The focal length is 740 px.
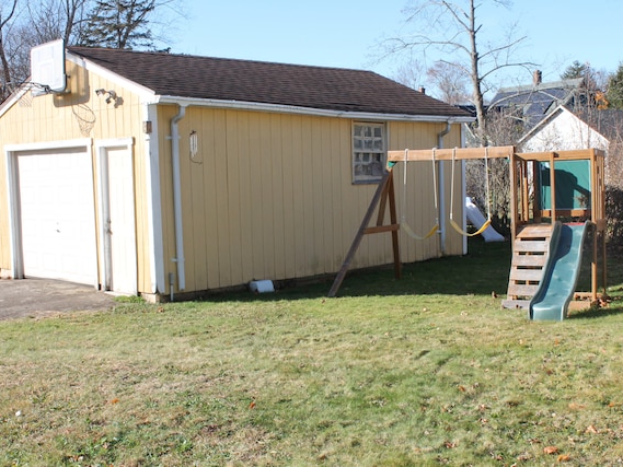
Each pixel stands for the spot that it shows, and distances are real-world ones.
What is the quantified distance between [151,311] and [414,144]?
644cm

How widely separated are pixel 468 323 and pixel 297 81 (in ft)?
21.1

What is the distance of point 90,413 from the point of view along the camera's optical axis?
5.31 meters

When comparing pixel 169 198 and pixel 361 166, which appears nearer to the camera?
pixel 169 198

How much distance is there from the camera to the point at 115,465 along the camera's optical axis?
4.47 metres

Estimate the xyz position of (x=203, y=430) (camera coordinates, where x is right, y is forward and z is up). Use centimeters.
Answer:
(-73, 498, -133)

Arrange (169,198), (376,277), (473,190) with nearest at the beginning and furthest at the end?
(169,198) → (376,277) → (473,190)

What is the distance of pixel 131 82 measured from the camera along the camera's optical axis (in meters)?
9.73

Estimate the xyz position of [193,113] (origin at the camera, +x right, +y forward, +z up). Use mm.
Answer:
(-1604, 10046, 1634)

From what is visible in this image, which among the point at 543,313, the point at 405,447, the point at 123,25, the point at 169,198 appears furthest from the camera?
the point at 123,25

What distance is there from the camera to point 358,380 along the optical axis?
19.7ft

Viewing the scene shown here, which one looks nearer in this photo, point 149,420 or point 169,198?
point 149,420

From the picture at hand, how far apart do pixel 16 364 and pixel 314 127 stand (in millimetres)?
6469

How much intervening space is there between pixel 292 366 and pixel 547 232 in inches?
165

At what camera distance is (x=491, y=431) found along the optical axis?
4862mm

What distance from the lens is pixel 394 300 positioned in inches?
384

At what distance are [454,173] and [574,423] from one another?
387 inches

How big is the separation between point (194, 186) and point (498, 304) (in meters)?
4.31

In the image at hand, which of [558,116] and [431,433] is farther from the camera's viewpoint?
[558,116]

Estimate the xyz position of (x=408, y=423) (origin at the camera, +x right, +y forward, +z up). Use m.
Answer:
(0.66, 5.03, -1.29)

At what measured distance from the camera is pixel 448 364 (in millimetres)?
6338

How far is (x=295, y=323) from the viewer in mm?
8421

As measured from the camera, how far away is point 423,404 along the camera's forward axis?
5.40m
